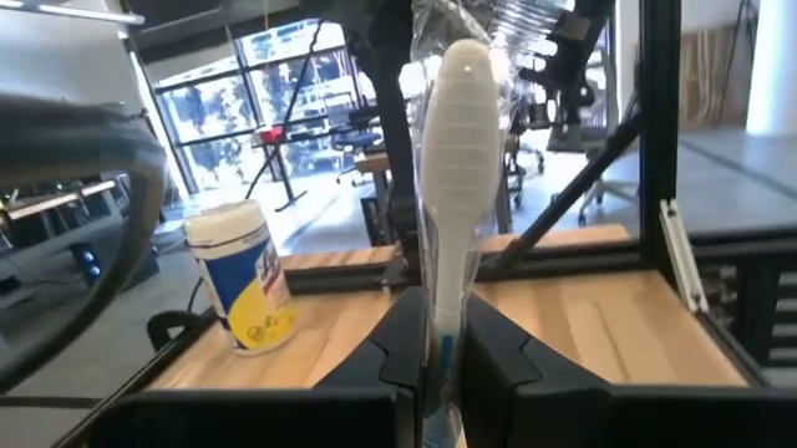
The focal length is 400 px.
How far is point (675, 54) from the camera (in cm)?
48.6
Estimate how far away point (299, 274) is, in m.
0.781
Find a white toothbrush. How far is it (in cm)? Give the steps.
Position in the image: (461, 151)
Edges: (424, 201), (492, 206)
Size in the image = sqrt((492 - 424)^2 + (206 - 201)^2) = 68 px
True size: about 1.4 cm
Depth = focal length * true size / size in the image = 400 * 1.4 / 68 = 8.2 cm
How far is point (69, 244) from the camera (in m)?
2.986
